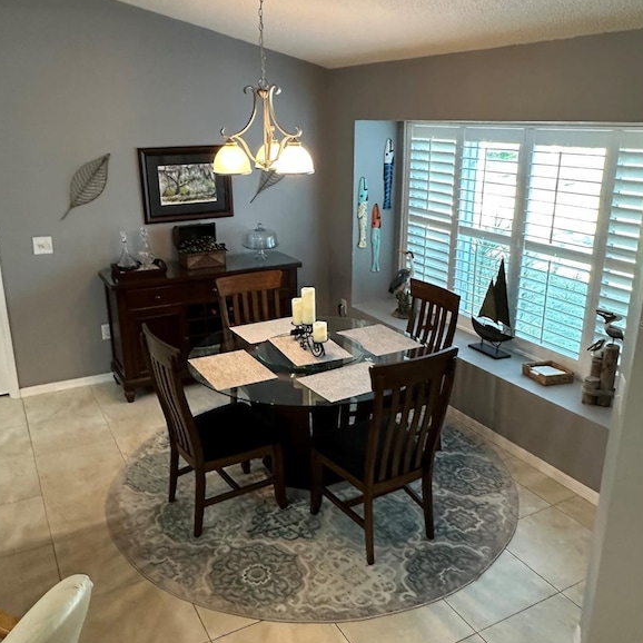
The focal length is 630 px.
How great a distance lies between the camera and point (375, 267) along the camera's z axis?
200 inches

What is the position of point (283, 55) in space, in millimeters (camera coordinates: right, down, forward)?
(-284, -1976, 4677)

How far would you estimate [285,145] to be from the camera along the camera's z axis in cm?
285

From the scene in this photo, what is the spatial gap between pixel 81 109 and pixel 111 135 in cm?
24

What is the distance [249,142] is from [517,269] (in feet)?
7.32

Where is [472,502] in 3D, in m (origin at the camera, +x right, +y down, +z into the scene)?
(0.78, 0.94, 3.24)

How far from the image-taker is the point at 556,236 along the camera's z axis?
144 inches

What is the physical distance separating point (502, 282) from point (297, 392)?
1.72m

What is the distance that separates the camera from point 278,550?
2.89 meters

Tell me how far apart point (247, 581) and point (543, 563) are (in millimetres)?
1324

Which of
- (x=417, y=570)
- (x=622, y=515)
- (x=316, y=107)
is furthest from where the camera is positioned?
(x=316, y=107)

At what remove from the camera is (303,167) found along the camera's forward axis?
2822 mm

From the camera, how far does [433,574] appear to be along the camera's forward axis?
8.98 feet

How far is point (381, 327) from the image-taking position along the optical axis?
3629mm

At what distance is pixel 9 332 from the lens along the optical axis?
4359mm

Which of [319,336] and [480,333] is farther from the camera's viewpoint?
[480,333]

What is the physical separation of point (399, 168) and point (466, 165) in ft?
2.52

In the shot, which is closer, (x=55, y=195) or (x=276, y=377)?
(x=276, y=377)

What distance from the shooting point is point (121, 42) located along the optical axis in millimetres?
4183

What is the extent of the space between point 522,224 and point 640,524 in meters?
2.25

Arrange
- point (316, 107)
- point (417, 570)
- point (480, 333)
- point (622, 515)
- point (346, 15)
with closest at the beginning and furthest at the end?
point (622, 515) → point (417, 570) → point (346, 15) → point (480, 333) → point (316, 107)

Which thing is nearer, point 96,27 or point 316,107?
point 96,27

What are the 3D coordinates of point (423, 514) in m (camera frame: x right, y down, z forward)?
(0.51, 0.96, 3.11)
